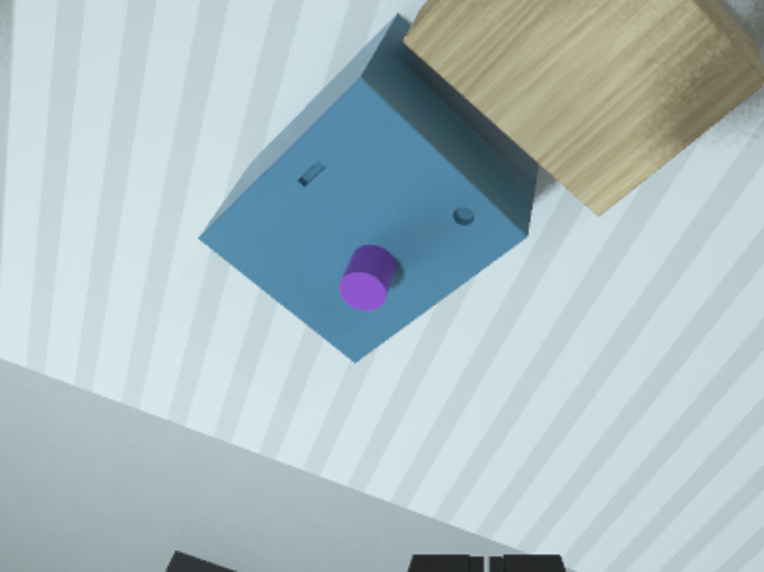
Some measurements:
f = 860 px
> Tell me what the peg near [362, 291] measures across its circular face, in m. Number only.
0.02
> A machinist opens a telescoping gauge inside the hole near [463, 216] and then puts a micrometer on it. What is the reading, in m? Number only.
0.01
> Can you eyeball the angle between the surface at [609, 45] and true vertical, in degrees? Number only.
90
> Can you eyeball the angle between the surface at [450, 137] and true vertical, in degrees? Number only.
0
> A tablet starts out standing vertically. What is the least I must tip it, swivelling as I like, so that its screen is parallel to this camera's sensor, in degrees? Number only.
51
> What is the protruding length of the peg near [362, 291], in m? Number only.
0.02
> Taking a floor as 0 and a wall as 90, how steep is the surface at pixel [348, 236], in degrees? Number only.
0
